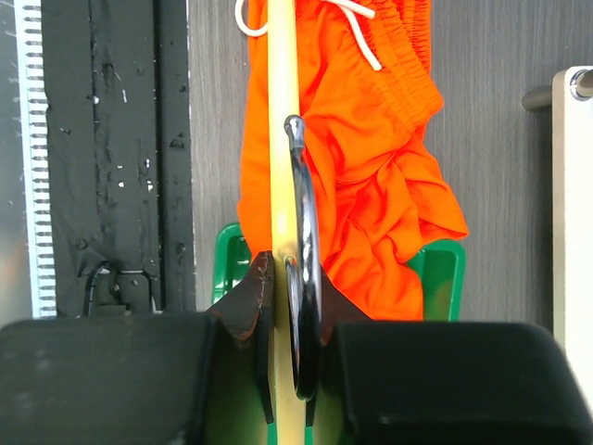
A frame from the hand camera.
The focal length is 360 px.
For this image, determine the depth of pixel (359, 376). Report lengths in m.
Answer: Around 0.036 metres.
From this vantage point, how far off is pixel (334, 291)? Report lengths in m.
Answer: Estimated at 0.103 metres.
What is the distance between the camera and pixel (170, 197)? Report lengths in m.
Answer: Roughly 0.395 metres from the viewpoint.
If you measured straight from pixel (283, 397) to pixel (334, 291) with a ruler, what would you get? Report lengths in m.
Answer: roughly 0.043 metres
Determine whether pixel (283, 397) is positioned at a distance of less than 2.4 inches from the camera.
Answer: No
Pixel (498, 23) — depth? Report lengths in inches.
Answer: About 16.3 inches from the camera.
